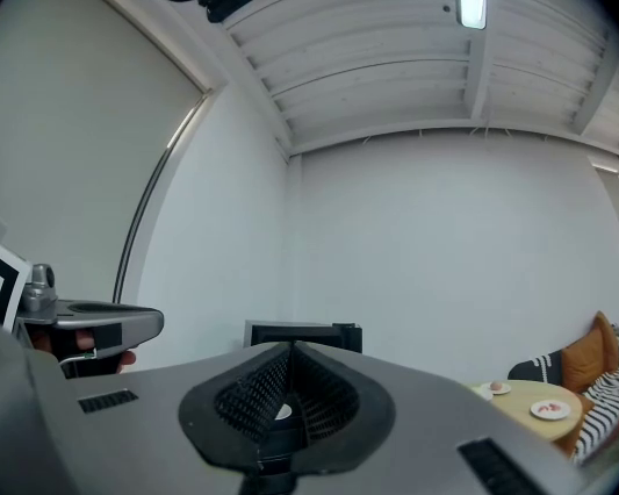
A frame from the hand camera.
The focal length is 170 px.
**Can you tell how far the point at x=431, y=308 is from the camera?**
111.3 centimeters

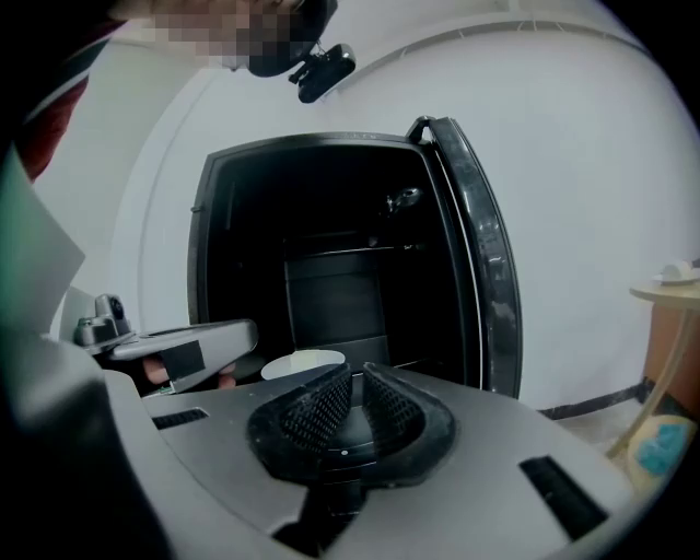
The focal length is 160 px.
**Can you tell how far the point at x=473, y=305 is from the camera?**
20.9 centimeters

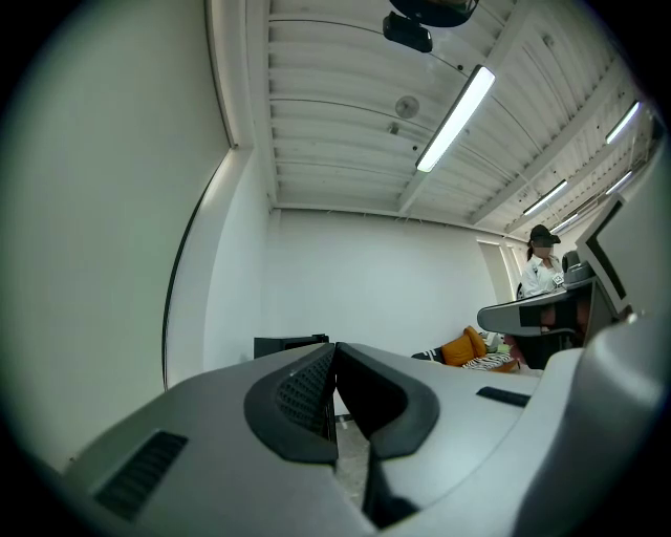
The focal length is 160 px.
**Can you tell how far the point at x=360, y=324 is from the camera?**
192.7 centimeters

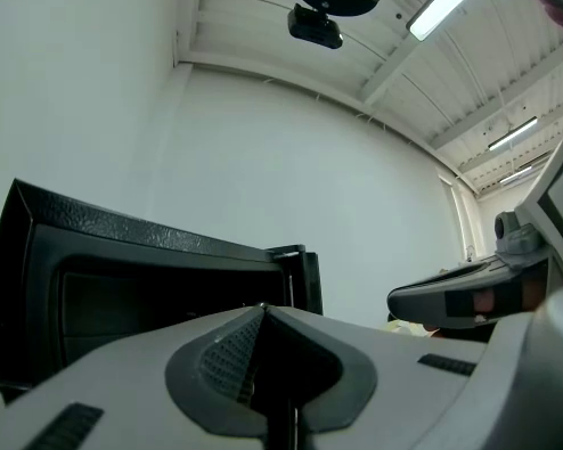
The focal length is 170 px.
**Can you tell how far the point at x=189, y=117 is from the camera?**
103.8 centimeters

